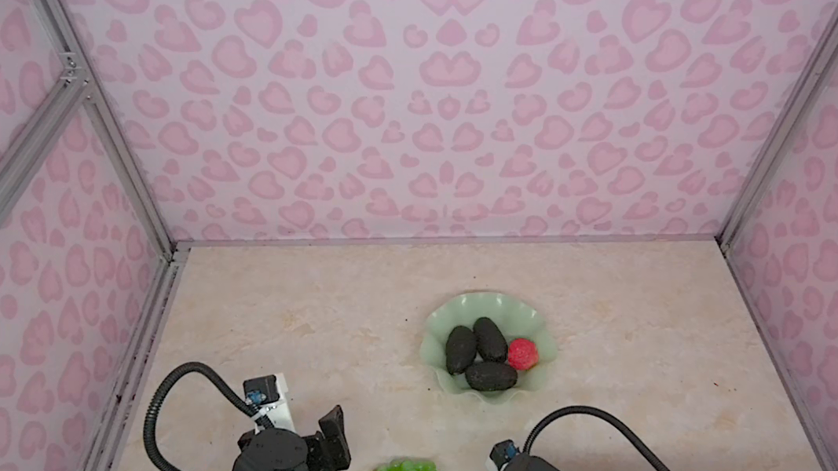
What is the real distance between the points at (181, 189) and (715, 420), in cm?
106.2
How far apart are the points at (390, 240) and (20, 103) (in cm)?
67.4
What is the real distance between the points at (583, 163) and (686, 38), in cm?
27.0
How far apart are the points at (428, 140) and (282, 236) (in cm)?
39.4
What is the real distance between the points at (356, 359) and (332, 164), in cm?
37.5
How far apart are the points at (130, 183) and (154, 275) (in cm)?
21.4
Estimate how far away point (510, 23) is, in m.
0.93
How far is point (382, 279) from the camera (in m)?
1.18
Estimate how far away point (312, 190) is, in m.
1.17
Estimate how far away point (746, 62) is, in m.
0.97
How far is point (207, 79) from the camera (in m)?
0.99
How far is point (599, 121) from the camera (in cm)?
106.2
